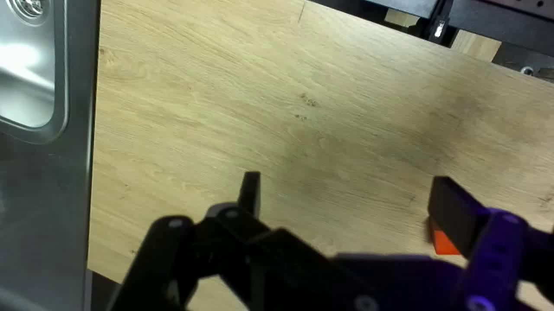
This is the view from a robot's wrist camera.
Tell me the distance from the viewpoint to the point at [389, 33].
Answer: Estimated at 38.4 cm.
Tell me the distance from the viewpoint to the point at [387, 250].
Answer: Estimated at 48.6 cm.
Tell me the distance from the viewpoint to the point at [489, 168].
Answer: Estimated at 40.8 cm.
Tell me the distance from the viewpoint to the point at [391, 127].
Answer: Estimated at 42.2 cm.
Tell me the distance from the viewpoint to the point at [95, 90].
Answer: Estimated at 52.3 cm.
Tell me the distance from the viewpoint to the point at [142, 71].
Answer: Estimated at 48.7 cm.
